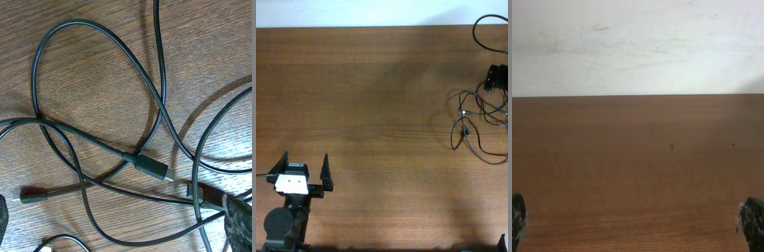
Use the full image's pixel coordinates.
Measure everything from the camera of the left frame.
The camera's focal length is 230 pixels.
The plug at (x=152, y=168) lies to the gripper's right.
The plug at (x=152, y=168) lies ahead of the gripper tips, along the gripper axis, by 7.3 cm.
